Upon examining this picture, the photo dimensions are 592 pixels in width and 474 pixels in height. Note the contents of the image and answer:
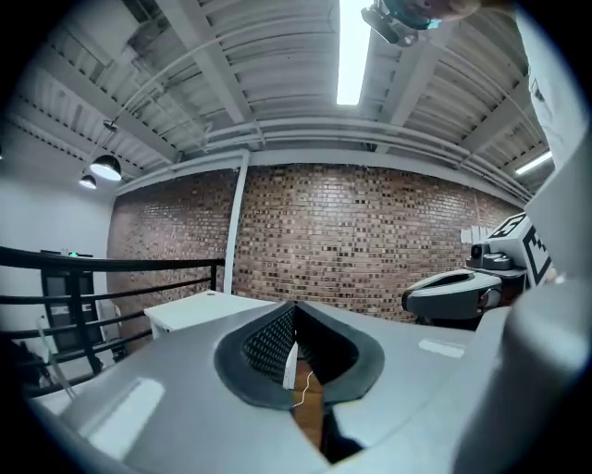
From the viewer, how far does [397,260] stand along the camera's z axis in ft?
5.024

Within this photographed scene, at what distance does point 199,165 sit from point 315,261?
267.4 centimetres

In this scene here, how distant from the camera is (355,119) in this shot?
1254mm

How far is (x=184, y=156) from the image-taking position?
2.376 m

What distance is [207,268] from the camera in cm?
186.3

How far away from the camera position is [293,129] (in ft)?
5.449

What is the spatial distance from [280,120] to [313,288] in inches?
80.36

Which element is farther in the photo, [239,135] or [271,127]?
[239,135]

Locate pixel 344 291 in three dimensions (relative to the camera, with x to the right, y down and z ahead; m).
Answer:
(0.577, 0.671, 1.571)

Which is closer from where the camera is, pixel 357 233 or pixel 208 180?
pixel 357 233

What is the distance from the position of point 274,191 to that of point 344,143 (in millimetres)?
1432

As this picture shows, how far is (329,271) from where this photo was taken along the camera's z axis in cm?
162.6

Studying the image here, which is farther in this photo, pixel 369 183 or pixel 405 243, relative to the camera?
pixel 369 183

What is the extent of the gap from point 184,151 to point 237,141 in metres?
1.754

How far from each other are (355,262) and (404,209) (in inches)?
39.67

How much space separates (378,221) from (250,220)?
1.696 m

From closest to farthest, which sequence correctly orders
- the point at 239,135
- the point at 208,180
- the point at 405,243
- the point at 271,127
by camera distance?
the point at 405,243 < the point at 271,127 < the point at 239,135 < the point at 208,180

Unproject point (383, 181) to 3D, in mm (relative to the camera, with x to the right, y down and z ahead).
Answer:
(1203, -746, 1689)

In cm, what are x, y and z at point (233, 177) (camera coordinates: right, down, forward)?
(-99.4, -92.1, 200.2)

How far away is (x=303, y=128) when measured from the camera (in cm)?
164.3

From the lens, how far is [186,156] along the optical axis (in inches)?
93.41

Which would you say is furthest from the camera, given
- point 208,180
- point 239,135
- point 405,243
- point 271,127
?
point 208,180

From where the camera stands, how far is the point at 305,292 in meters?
1.627
